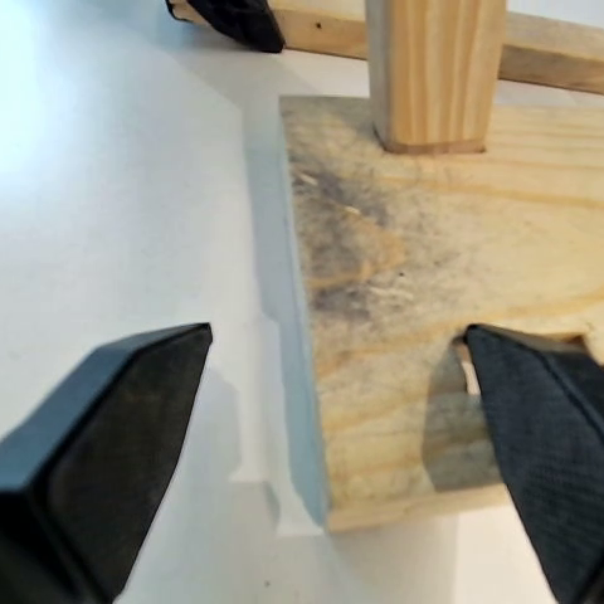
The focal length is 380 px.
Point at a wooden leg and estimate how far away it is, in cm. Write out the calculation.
Location: (436, 49)
Endpoints: (370, 76), (496, 76)
Apparent size = 496 − 370 = 126 px
True size ≈ 4.6 cm
Distance from the camera = focal length × true size / apparent size = 380 × 4.6 / 126 = 13.9 cm
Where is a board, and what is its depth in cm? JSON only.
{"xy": [583, 227], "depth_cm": 13.0}
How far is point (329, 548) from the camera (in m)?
0.100
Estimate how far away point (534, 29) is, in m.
0.243
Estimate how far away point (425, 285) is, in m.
0.109
